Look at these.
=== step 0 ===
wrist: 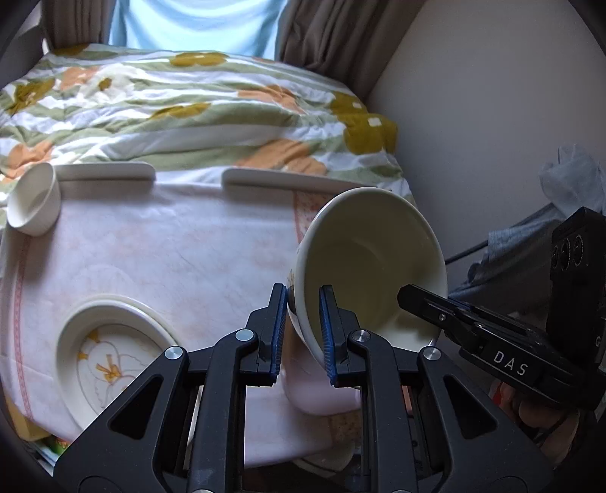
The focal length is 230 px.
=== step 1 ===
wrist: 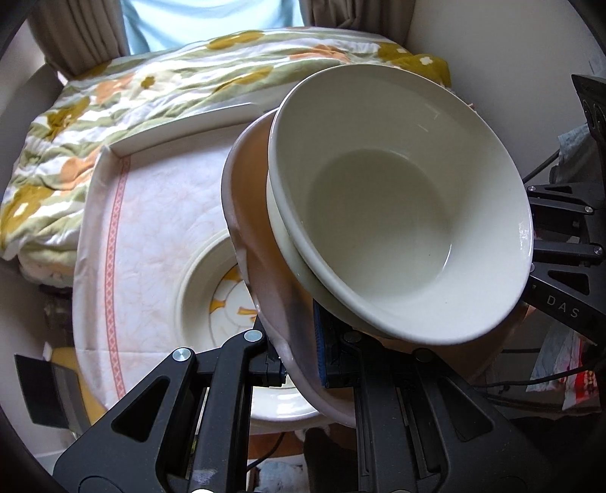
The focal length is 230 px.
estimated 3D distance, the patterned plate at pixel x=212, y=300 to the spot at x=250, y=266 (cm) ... 15.0
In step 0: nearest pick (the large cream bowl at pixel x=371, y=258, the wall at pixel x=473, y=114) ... large cream bowl
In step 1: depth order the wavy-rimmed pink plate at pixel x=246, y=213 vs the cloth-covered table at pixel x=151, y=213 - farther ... cloth-covered table
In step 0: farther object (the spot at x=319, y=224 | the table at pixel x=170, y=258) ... table at pixel x=170, y=258
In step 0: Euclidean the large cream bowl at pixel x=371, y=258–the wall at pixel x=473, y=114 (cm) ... 91.9
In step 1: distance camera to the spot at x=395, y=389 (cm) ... 5.4
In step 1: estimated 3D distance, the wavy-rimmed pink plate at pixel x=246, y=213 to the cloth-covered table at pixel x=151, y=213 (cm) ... 25.2
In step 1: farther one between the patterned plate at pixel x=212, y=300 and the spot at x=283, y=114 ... patterned plate at pixel x=212, y=300
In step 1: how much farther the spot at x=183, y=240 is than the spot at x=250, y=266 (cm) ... 16.9
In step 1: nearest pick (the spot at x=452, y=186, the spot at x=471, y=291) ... spot at x=471, y=291
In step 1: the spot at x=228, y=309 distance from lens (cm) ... 20.5
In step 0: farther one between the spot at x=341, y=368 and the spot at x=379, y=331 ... spot at x=379, y=331
